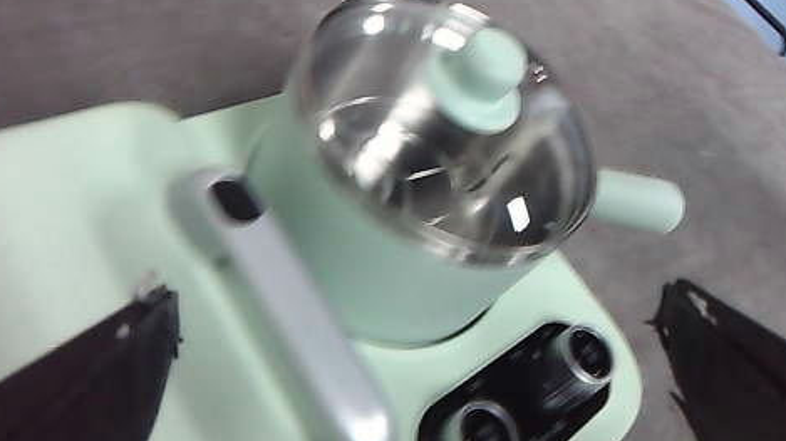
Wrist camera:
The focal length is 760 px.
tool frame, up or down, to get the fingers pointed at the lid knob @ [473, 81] down
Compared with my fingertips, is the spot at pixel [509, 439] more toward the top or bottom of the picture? bottom
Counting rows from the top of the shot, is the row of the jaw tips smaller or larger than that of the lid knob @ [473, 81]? larger
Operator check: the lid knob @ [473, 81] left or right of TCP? right
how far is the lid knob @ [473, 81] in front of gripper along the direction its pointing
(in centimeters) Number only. 21.4
